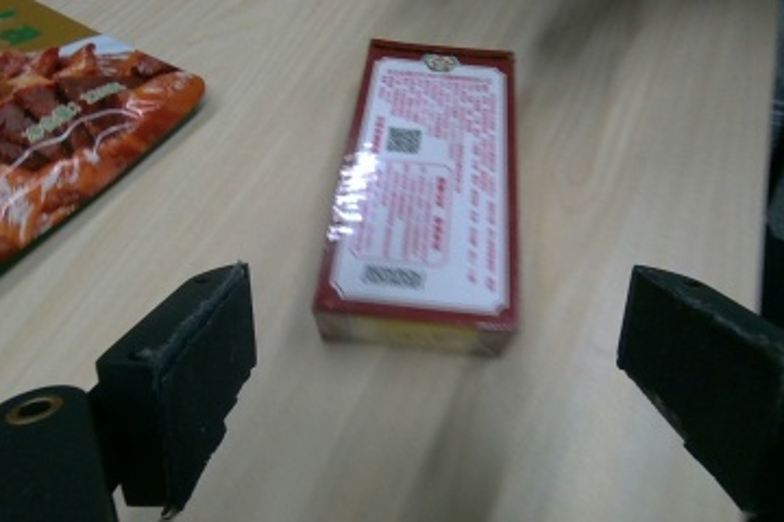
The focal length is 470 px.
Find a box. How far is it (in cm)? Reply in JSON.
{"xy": [417, 286], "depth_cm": 13.7}
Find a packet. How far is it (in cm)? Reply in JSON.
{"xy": [62, 103], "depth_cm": 18.6}
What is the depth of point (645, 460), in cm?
13.6
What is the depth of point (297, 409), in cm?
14.1
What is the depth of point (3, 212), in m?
0.164
